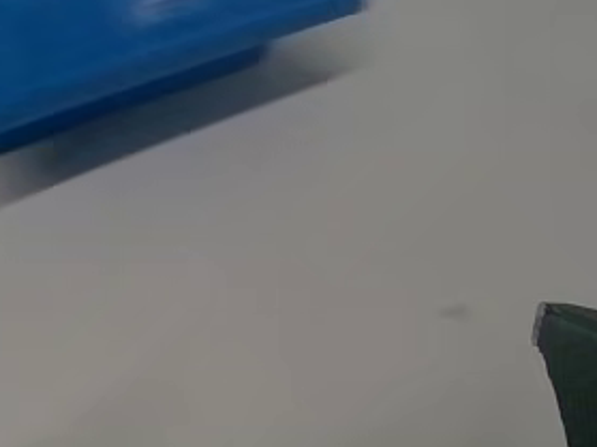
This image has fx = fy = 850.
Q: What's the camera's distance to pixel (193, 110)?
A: 0.232 meters
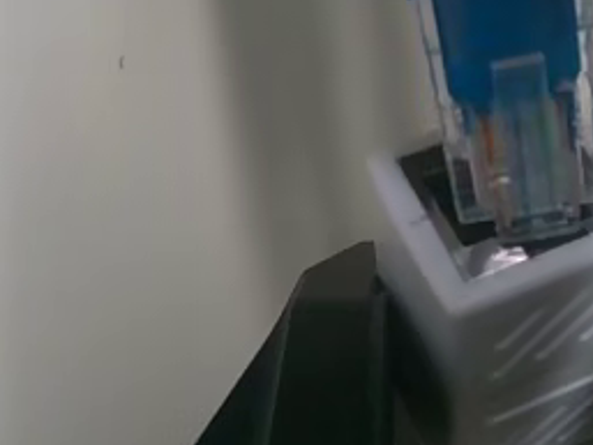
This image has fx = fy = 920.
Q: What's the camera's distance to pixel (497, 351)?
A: 0.072 meters
